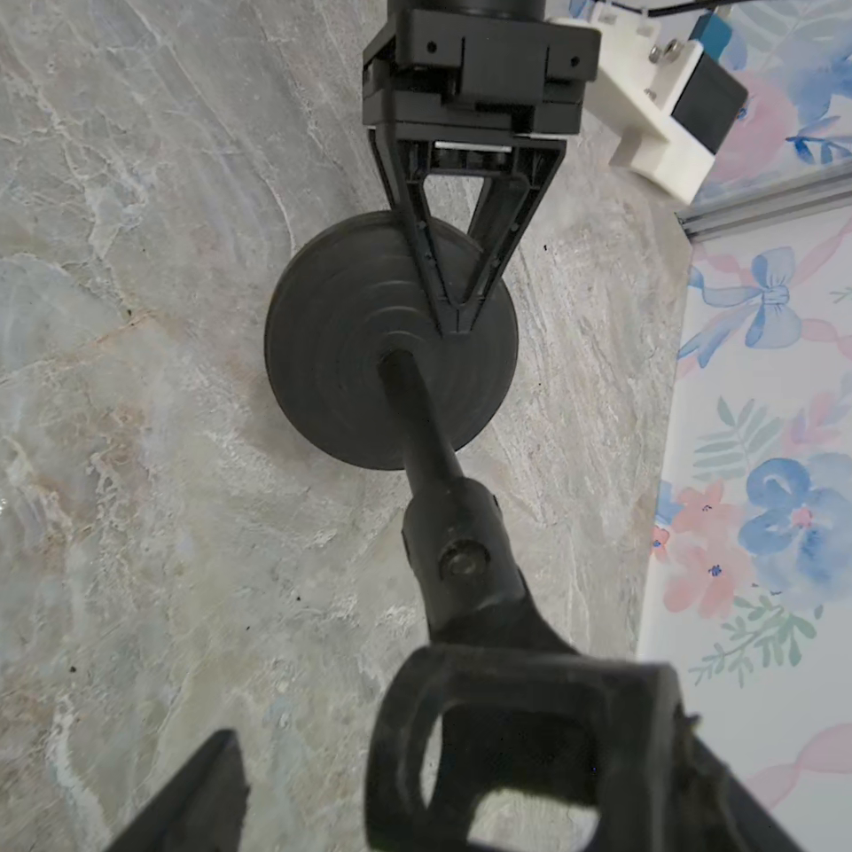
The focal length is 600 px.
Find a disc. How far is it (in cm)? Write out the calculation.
Position in the image: (347, 311)
Edges: (279, 282), (491, 417)
Apparent span = √((491 − 279)² + (417 − 282)²) = 251 px
Real span ≈ 10.7 cm
Depth = focal length × real span / apparent span = 600 × 10.7 / 251 = 25.6 cm
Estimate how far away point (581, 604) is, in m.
0.542
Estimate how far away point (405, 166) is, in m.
0.209
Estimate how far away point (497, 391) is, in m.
0.277
